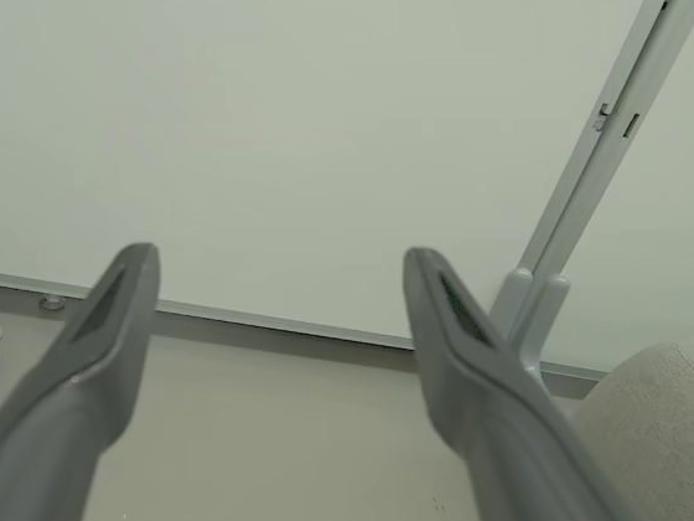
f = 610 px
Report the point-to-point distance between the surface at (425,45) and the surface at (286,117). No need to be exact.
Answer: approx. 0.19 m
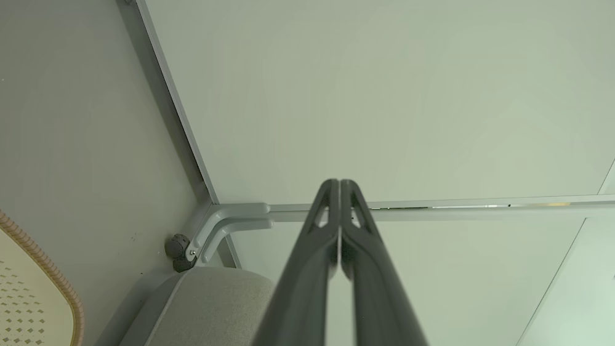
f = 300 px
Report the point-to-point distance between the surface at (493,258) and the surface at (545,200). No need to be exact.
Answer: approx. 0.27 m
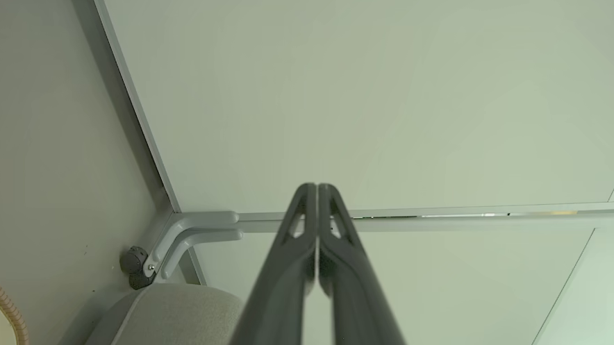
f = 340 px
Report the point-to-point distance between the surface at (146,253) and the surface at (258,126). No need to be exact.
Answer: approx. 0.46 m
